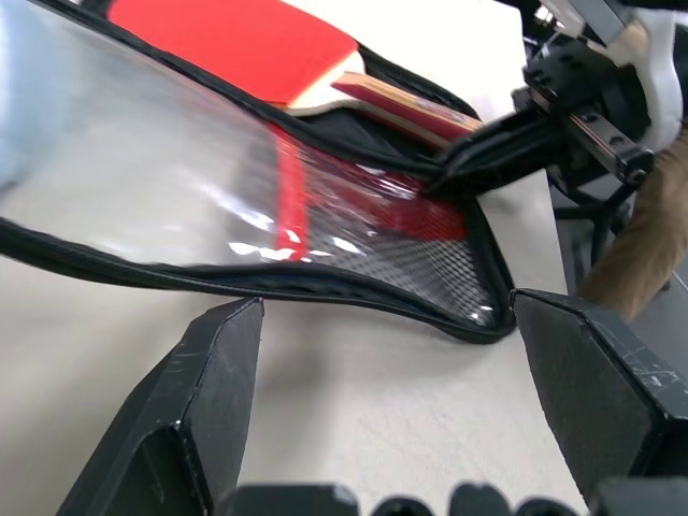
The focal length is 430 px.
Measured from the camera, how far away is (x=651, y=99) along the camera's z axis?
17.6cm

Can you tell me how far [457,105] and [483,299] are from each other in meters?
0.146

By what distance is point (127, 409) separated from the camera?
0.061 m

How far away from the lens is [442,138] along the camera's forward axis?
0.767 feet

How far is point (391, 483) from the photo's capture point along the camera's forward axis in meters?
0.139

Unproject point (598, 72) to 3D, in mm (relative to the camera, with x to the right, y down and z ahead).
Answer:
(107, -81, 172)

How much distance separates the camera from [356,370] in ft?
0.521

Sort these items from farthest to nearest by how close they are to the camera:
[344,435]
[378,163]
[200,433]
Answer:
[378,163]
[344,435]
[200,433]

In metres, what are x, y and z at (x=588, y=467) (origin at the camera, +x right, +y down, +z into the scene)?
(0.042, 0.035, 0.072)

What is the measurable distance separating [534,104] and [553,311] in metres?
0.157

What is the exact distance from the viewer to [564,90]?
177mm

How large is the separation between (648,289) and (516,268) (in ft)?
0.188

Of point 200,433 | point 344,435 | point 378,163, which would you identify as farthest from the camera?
point 378,163

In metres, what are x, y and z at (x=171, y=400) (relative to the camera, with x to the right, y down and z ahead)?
(-0.026, 0.020, 0.062)

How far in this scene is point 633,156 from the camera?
0.161 meters

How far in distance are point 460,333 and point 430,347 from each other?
0.045 ft

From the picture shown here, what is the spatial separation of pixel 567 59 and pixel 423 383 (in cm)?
15.5

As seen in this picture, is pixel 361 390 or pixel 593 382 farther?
pixel 361 390

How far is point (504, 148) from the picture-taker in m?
0.203

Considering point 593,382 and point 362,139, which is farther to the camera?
point 362,139

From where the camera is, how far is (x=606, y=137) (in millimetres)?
171

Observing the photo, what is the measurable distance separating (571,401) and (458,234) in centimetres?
13.7
